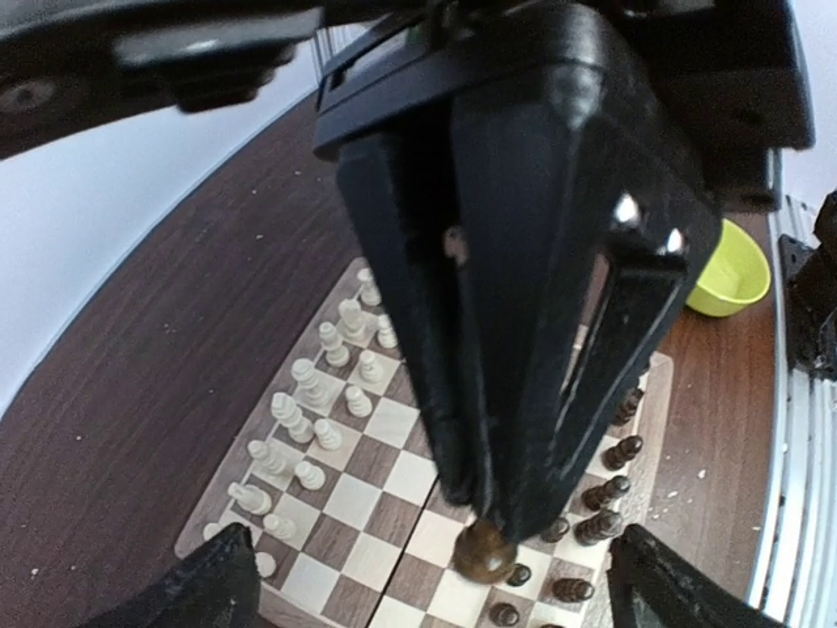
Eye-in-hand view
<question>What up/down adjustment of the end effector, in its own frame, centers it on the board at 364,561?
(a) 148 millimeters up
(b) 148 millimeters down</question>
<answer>b</answer>
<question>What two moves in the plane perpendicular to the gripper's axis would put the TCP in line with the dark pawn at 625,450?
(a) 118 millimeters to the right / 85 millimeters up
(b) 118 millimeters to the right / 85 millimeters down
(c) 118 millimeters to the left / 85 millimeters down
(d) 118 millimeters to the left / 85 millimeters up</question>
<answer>b</answer>
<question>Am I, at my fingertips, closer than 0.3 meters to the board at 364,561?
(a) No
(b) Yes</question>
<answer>b</answer>
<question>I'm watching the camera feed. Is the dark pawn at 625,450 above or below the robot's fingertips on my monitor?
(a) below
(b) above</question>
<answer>b</answer>
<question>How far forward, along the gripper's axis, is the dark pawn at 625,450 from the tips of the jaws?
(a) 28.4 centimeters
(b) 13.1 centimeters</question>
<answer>b</answer>
